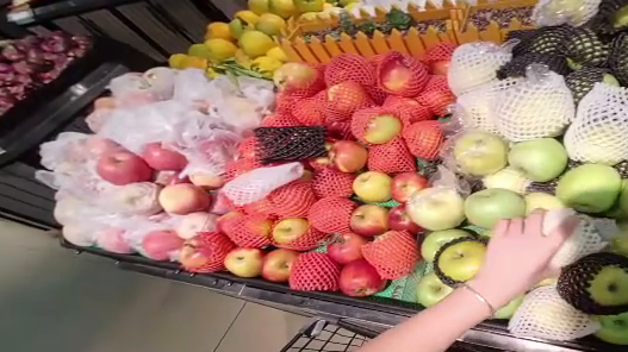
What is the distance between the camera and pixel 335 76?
30.32 inches

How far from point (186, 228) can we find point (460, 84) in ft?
2.066

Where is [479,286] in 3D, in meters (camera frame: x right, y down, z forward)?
(0.160, 0.145, 0.334)

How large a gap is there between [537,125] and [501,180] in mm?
116

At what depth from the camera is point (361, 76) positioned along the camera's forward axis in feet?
2.444

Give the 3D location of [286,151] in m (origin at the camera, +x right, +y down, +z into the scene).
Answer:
(-0.039, -0.051, 0.711)

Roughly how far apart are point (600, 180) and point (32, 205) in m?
2.776

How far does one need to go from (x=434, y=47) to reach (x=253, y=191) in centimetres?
47.0

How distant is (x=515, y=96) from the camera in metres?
0.432

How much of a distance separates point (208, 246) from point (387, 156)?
371 mm

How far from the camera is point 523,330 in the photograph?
361 mm

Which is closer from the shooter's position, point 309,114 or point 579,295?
point 579,295

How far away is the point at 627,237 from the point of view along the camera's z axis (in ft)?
1.146

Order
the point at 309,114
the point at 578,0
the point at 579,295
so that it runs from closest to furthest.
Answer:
the point at 579,295 < the point at 578,0 < the point at 309,114

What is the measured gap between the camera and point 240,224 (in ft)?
2.404

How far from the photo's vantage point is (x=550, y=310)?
0.352 metres

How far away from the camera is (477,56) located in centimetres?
55.7

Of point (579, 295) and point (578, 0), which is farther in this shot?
point (578, 0)

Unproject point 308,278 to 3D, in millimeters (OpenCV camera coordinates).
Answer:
(-11, 210, 595)

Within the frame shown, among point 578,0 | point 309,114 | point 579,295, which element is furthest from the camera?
point 309,114

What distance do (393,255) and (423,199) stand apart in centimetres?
12.3

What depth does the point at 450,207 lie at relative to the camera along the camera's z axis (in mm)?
472
